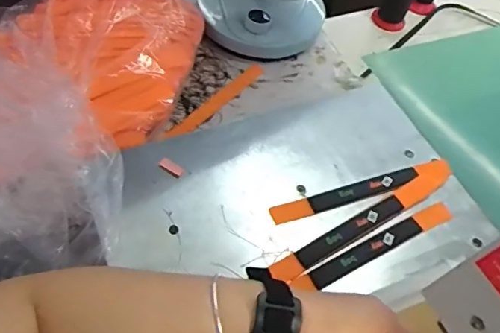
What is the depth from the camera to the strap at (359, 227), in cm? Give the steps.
Opposite edges: (280, 278), (447, 163)
Real size across the line of sight ≈ 21.5 cm
Apparent size = √((447 − 280)² + (278 − 163)²) = 203 px
Focal length ≈ 490 px
Distance from the camera = focal length × real size ÷ apparent size = 490 × 21.5 ÷ 203 = 51.9 cm
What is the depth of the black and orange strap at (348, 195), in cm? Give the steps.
Opposite edges: (271, 217), (447, 165)
Real size across the line of sight ≈ 20.1 cm
Apparent size = √((447 − 271)² + (217 − 165)²) = 184 px
Distance from the camera = focal length × real size ÷ apparent size = 490 × 20.1 ÷ 184 = 53.5 cm
